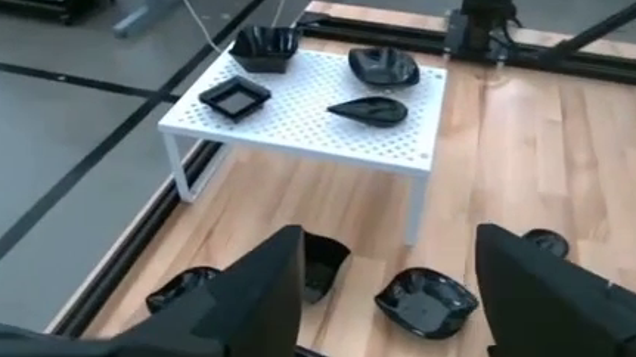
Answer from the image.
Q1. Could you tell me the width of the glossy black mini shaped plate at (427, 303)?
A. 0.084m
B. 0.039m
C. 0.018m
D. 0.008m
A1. A

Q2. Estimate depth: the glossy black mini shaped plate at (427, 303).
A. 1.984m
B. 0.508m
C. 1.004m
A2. B

